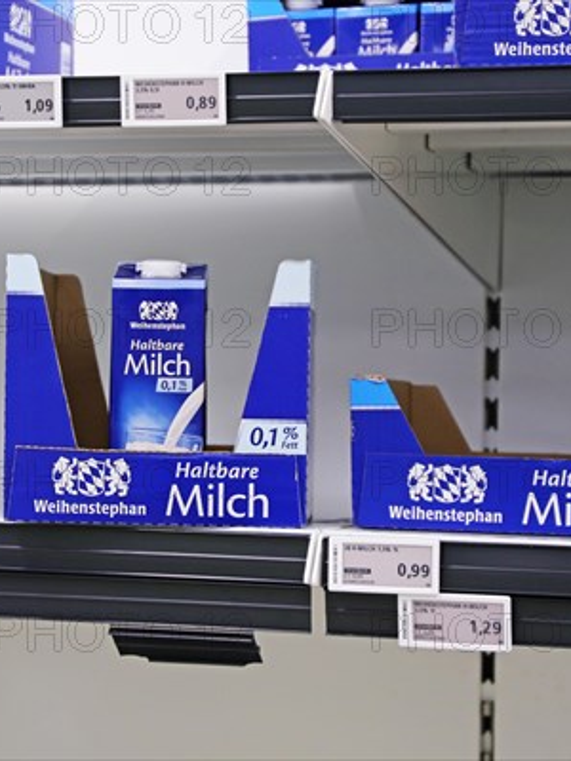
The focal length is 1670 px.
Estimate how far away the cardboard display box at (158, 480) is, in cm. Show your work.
Edges: (5, 390), (311, 390)
Physical size ≈ 30.7 cm
Size in pixels = 311 - 5 = 306 px
Distance = focal length · physical size / size in pixels = 1670 · 30.7 / 306 = 167.5 cm
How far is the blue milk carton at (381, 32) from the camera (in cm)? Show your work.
Edges: (335, 27), (418, 27)
Physical size ≈ 9.2 cm
Size in pixels = 418 - 335 = 83 px
Distance = focal length · physical size / size in pixels = 1670 · 9.2 / 83 = 185.1 cm
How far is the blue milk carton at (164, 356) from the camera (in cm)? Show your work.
Edges: (159, 260), (157, 450)
Physical size ≈ 19.7 cm
Size in pixels = √((159 - 157)² + (450 - 260)²) = 190 px
Distance = focal length · physical size / size in pixels = 1670 · 19.7 / 190 = 173.2 cm
